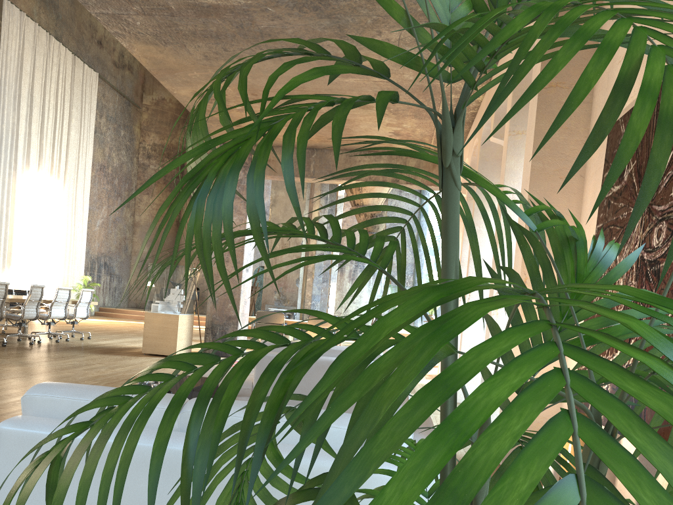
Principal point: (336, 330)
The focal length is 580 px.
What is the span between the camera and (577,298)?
789mm

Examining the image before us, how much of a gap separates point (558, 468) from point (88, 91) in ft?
74.9

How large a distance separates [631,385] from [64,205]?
21.4 meters

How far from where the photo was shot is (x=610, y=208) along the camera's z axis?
11.1 feet

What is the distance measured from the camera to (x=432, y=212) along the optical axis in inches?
1778

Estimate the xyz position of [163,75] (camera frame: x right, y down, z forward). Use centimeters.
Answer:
(-223, -329, 746)

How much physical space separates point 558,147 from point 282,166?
405cm

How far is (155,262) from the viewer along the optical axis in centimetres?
67

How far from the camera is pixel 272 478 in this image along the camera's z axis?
33 centimetres

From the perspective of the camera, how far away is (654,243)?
2.74 meters

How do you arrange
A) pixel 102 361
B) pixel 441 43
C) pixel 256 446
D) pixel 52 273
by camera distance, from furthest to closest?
pixel 52 273
pixel 102 361
pixel 441 43
pixel 256 446

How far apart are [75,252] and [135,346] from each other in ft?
36.0

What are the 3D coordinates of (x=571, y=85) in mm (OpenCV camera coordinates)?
(1673, -1743, 4113)

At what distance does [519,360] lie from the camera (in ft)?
1.07

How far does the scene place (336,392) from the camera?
480mm

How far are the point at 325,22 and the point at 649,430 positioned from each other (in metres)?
6.24

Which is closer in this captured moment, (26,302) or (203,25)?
(203,25)

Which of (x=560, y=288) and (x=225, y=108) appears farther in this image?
(x=225, y=108)

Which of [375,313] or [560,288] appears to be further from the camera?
[560,288]

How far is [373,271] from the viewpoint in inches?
53.9

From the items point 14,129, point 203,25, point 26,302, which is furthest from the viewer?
point 14,129

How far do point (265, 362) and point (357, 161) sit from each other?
20.4 ft

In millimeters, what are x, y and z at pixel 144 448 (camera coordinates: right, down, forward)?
(-556, 342, 1675)
